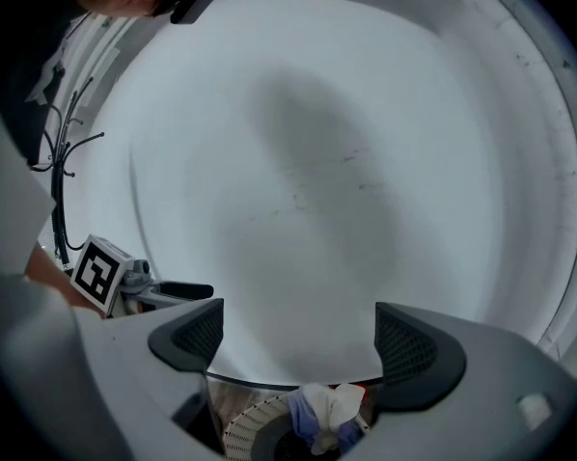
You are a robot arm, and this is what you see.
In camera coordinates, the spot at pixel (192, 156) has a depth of 40.8 centimetres.
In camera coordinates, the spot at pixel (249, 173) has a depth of 38.0 centimetres.
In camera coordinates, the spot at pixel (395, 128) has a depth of 27.9 centimetres.
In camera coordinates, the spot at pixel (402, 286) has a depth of 35.2 centimetres.
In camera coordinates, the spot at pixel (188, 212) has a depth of 44.7 centimetres.
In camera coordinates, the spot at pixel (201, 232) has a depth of 45.0 centimetres.
